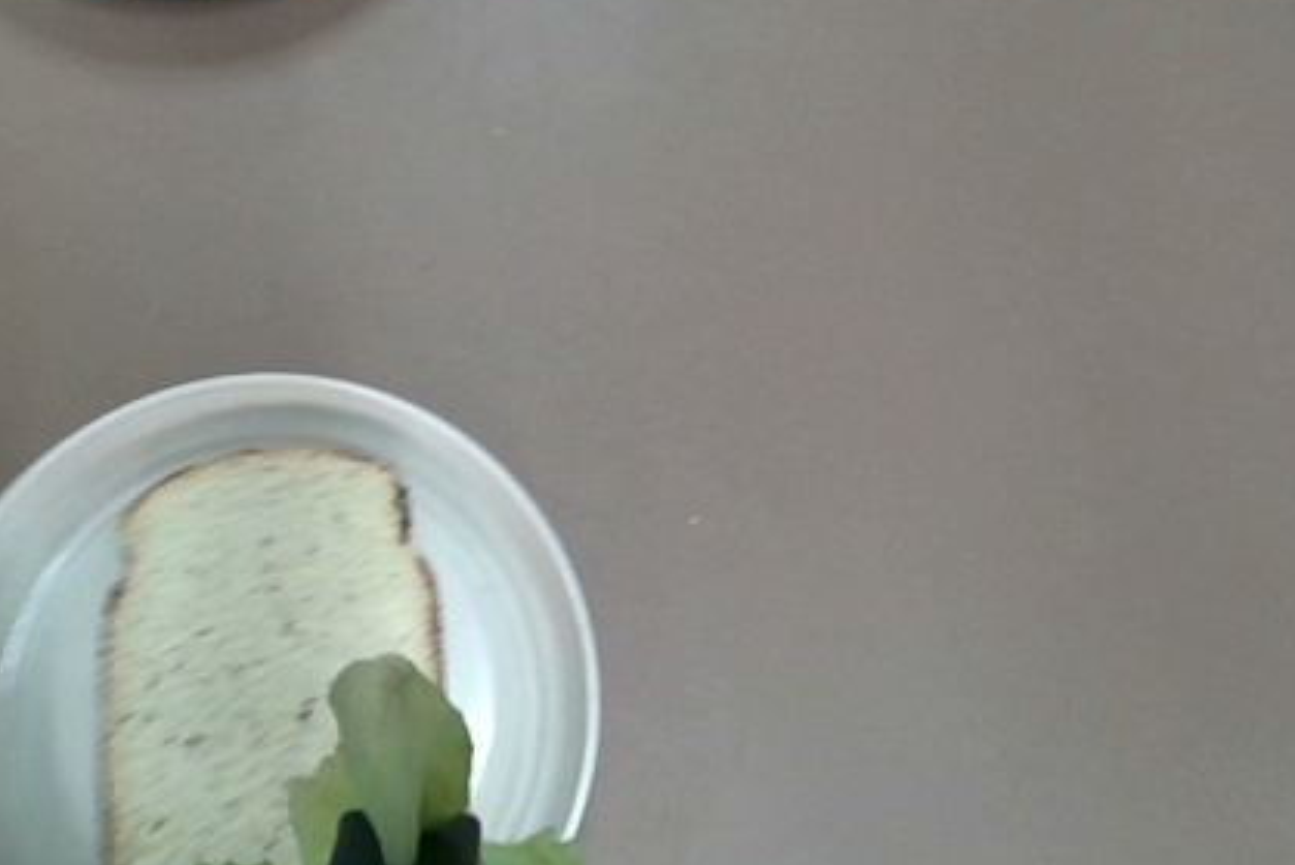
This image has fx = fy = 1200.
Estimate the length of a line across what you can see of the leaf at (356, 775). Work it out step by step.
True size ≈ 2.6 cm
Endpoints: (290, 788), (473, 755)
Size in pixels = √((473 - 290)² + (788 - 755)²) = 186 px
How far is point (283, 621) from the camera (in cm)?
35.8
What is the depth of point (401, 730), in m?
0.154
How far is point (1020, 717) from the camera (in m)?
0.374
